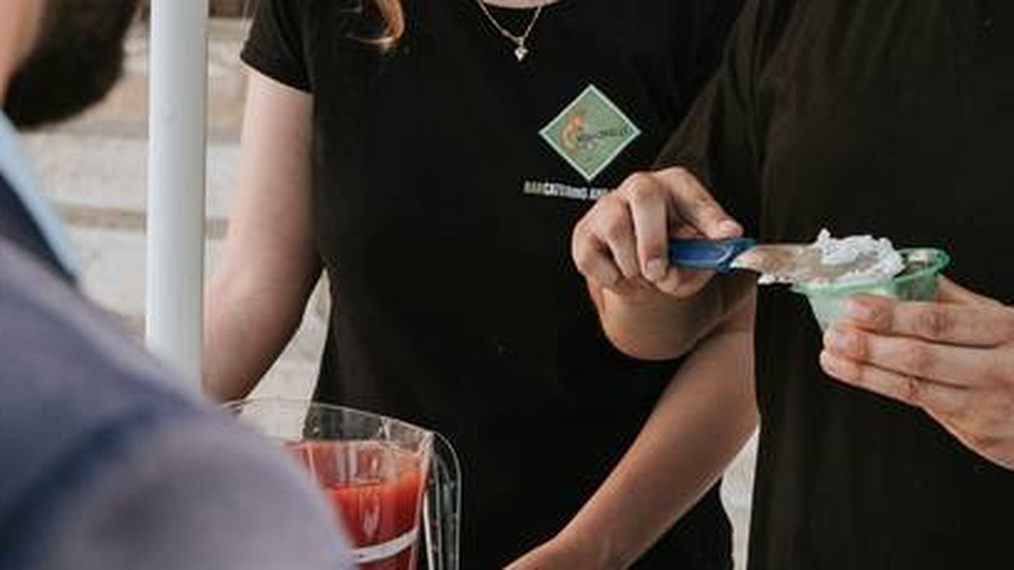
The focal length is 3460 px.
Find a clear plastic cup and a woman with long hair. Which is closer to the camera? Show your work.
Clear plastic cup: at (896, 286), depth ≈ 183.7 cm
Woman with long hair: at (499, 144), depth ≈ 234.7 cm
Depths: 183.7 < 234.7
Closer to the camera: clear plastic cup
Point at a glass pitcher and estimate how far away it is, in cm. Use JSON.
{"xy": [375, 501], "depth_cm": 179.1}
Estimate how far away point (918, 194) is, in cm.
207.4
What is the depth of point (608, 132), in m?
2.351
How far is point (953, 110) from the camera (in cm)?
207.6
